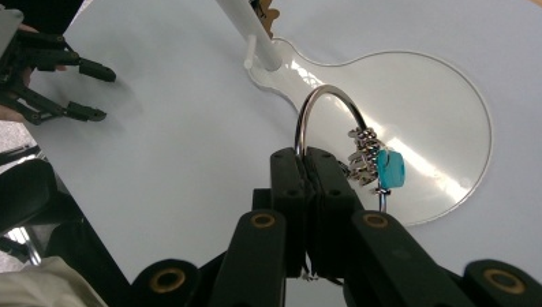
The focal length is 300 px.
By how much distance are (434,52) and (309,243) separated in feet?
0.921

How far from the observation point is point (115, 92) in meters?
0.399

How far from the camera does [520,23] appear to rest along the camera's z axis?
0.886 ft

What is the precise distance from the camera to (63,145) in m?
0.414

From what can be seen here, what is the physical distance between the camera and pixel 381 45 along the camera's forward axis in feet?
0.996

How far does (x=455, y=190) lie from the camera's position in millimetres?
258

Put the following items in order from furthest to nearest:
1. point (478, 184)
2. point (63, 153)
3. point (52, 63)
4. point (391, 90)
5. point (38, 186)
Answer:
1. point (38, 186)
2. point (63, 153)
3. point (52, 63)
4. point (391, 90)
5. point (478, 184)

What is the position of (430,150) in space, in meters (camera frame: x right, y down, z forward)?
(0.146, -0.002, 0.269)

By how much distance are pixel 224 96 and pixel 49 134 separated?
273 millimetres

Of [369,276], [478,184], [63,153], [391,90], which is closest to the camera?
[369,276]

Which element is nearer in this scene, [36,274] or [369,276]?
[369,276]

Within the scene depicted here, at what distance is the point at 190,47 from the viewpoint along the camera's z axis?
0.373 m

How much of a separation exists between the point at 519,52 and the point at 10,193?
0.715 metres

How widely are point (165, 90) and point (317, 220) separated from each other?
1.122ft

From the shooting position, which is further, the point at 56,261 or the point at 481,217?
the point at 56,261

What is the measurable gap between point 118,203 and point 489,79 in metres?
0.431

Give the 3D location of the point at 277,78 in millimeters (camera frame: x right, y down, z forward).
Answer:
(8, -81, 322)

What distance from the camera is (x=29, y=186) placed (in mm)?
489

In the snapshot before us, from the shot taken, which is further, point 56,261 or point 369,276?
point 56,261

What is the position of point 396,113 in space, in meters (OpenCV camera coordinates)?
(0.120, -0.038, 0.282)

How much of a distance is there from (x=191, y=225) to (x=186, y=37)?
0.765 feet

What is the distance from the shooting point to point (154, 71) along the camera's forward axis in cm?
38.4

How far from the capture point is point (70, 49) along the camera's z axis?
0.347 m
